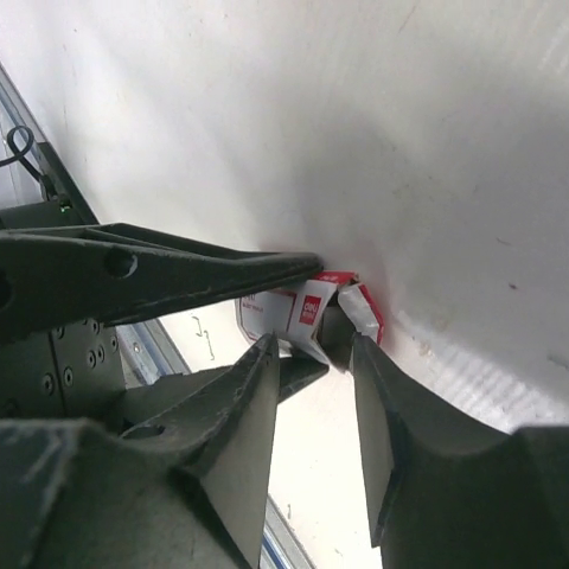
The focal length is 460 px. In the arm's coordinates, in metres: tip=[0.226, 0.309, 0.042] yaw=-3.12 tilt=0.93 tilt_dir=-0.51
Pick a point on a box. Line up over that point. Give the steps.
Box: pixel (314, 314)
Where the gripper would land: (353, 324)
Gap right in the picture ~ -0.011 m
Gap up in the picture ~ 0.001 m
Picture right, in the arm's axes = (cos(yaw), sin(yaw)) = (cos(-3.12), sin(-3.12)) = (-1.000, -0.022)
Picture up, in the arm's axes = (-sin(yaw), cos(yaw)) = (0.022, -1.000)
Move = gap right * picture right + gap up * picture up = -0.011 * (-1.000, -0.022) + 0.001 * (0.022, -1.000) = (0.011, -0.001) m
New position = tip + move = (0.226, 0.309) + (0.011, -0.001) = (0.237, 0.308) m
Length of the move = sqrt(0.011**2 + (-0.001)**2) = 0.011 m
Lined up before the move (within 0.02 m)? 0.011 < 0.02, so yes
